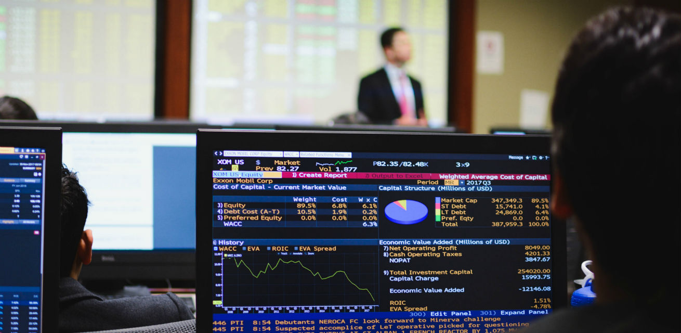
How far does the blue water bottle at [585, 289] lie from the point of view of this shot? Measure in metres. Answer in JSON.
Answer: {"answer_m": 1.98}
